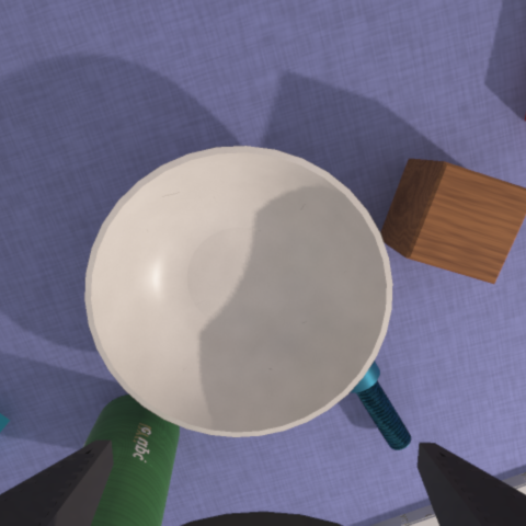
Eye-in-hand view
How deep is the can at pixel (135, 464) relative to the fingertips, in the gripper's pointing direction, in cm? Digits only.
9.2

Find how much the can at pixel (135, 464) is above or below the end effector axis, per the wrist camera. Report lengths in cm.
7.5 down

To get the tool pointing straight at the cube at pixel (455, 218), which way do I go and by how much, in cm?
9.1 to the right; 4.5 up

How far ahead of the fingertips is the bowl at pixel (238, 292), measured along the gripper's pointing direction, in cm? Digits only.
15.4

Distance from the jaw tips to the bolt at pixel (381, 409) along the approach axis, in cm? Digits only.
14.6

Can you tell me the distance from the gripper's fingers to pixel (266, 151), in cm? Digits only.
13.4

